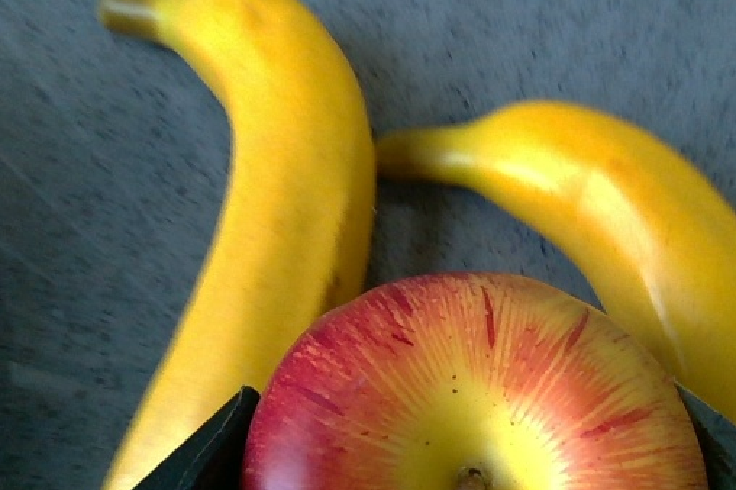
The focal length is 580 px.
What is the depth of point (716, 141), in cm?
19.6
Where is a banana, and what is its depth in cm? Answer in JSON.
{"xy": [287, 254], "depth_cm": 13.9}
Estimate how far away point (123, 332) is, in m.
0.166
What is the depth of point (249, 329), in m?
0.131
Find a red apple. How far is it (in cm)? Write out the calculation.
Pixel: (471, 454)
Endpoints: (247, 448), (699, 448)
Size in pixels = 699 - 247 = 452 px
Actual size ≈ 5.9 cm
Distance from the camera = focal length × actual size / size in pixels = 580 × 5.9 / 452 = 7.6 cm
